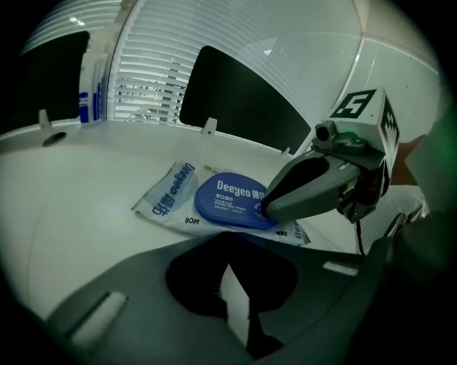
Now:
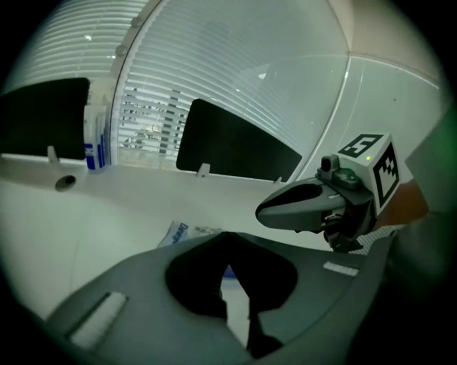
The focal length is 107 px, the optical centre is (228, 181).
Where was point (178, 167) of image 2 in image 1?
[181, 120]
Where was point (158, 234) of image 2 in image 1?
[155, 177]
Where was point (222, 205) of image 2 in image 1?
[232, 159]
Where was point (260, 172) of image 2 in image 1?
[270, 139]
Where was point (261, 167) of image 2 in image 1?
[271, 133]
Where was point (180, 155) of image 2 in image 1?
[183, 109]
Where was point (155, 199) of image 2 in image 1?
[154, 146]
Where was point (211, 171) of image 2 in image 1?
[217, 128]
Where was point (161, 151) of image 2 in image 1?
[163, 104]
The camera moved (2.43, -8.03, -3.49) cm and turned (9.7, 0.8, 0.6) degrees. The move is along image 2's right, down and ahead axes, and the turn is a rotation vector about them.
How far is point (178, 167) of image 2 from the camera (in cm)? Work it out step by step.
In image 1: (181, 120)
Lens distortion: too large to triangulate
Estimated depth ≈ 34.1 cm
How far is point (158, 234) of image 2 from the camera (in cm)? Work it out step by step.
In image 1: (155, 177)
Lens distortion: too large to triangulate
Estimated depth ≈ 16.5 cm
